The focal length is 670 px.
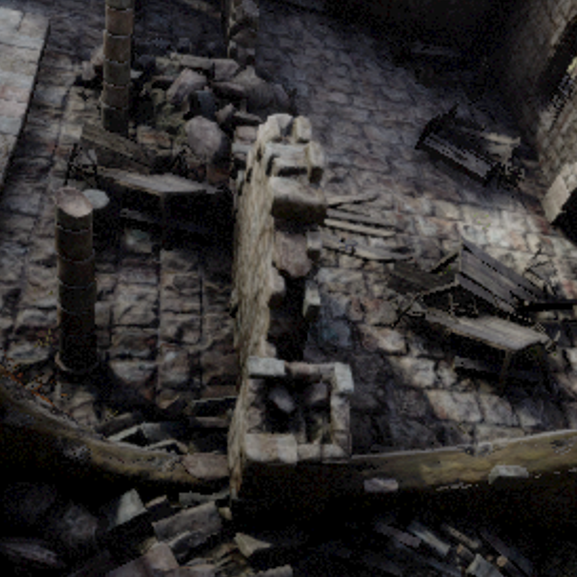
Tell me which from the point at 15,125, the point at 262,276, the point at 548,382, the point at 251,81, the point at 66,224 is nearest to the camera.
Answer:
the point at 66,224

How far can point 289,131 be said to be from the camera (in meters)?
11.6

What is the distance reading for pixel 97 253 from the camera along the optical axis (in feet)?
46.7

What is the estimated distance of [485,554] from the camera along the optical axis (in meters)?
10.1

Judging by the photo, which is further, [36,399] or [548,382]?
[548,382]

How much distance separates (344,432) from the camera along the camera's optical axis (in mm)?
8665

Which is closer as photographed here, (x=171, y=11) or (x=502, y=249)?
(x=502, y=249)

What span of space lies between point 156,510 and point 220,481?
3.37ft

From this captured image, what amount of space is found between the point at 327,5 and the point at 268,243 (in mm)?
17543

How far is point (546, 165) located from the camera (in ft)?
69.7

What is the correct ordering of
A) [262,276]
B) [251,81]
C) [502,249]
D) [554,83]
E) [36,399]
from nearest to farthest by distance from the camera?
1. [36,399]
2. [262,276]
3. [502,249]
4. [251,81]
5. [554,83]

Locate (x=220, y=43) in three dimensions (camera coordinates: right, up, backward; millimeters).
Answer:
(-1799, 6405, -20490)

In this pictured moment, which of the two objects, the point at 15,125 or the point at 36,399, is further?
the point at 15,125

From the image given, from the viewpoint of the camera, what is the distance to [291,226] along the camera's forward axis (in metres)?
10.1

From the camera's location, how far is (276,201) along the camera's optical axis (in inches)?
390

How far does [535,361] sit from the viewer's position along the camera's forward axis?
14646 mm

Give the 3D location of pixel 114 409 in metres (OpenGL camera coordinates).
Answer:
(-2.92, -2.11, -11.37)

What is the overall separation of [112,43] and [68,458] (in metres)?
9.80

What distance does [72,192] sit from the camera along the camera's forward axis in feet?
32.8

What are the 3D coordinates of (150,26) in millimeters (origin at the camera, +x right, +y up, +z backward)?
(-3940, 7289, -22051)

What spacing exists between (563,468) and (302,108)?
13679mm

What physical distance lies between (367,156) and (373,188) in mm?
1500

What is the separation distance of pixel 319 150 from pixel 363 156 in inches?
368
